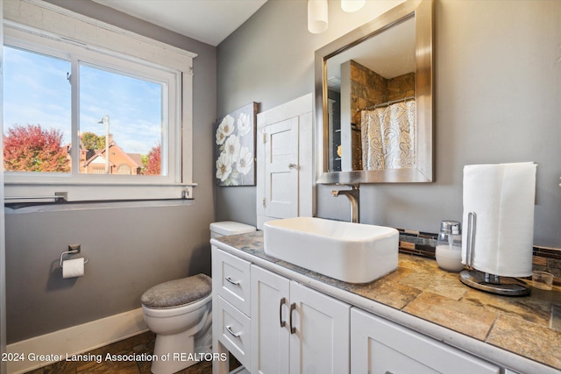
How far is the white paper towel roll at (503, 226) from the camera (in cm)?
63.6
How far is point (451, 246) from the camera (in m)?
0.817
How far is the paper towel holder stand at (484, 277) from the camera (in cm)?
67.3
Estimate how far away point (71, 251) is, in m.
1.660
